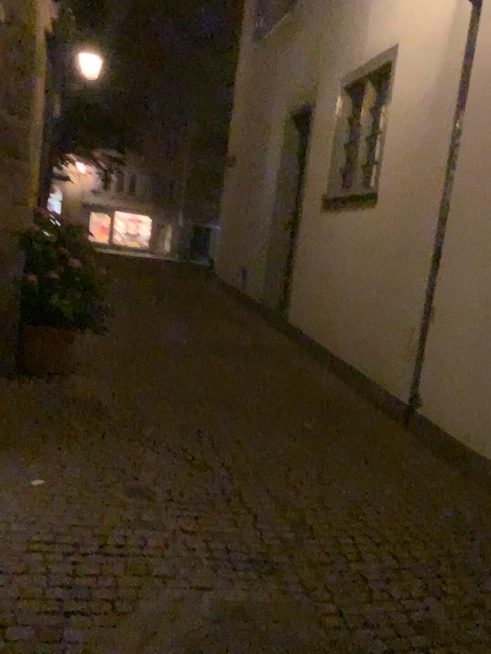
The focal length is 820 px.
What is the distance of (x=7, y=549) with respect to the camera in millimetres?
3577

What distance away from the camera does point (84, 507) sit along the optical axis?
4.17m

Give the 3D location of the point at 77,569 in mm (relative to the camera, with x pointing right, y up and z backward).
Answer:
(-722, -1041, -3502)

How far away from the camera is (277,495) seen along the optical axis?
4.75 meters

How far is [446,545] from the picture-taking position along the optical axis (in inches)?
165

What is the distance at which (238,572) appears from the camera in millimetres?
3705

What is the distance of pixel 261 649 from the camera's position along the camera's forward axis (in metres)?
3.08

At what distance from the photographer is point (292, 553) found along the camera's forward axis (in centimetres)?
398

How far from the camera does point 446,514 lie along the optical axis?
182 inches

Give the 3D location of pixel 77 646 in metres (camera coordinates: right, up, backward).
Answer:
(-0.61, -1.15, -2.93)

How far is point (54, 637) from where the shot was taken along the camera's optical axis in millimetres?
2957
